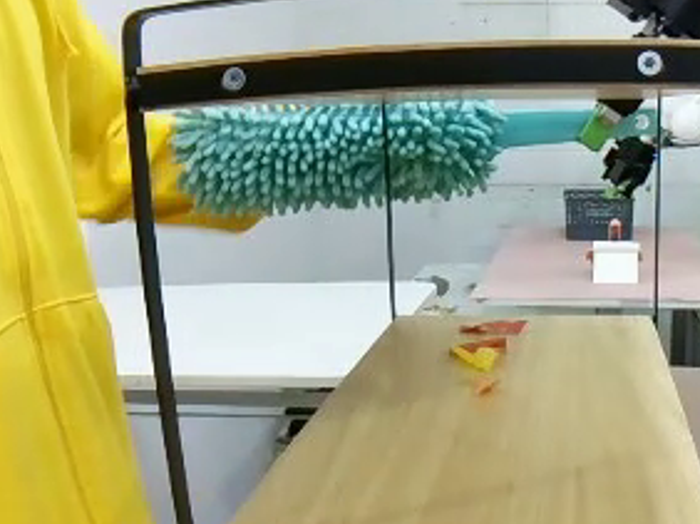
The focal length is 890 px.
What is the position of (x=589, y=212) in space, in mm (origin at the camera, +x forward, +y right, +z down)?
(2412, 653, -148)

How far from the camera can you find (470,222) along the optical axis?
348.0 centimetres

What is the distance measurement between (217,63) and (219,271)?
2.392 m

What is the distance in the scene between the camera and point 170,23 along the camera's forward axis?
2327mm

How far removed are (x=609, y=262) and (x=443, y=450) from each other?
1710mm

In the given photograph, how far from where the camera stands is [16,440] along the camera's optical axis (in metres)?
0.463

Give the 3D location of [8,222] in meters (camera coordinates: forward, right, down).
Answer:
(0.486, -0.193, -0.028)

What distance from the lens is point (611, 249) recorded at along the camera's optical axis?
210.7 centimetres

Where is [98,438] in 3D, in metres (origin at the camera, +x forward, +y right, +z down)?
(0.539, -0.160, 0.104)

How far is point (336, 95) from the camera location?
0.927ft

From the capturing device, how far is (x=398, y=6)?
3.392m

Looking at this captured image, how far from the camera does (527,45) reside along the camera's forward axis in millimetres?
265

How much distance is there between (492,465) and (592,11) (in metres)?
3.115

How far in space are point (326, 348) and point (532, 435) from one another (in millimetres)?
855

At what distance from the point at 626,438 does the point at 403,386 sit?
0.487 feet

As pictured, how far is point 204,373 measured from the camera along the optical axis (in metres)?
1.185

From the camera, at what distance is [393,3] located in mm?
3398

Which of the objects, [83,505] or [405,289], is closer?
[83,505]

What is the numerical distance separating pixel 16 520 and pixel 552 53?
372 millimetres
